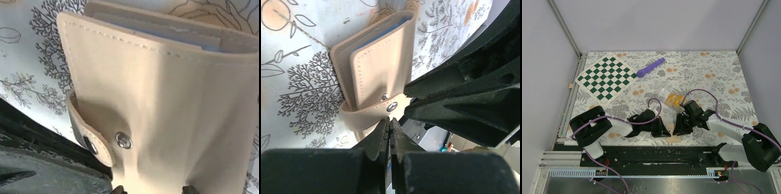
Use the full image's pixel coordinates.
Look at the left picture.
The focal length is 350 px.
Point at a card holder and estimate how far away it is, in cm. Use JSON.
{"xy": [174, 98], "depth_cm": 12.1}
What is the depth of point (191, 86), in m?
0.114
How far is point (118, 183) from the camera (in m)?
0.173
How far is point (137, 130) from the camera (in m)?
0.142
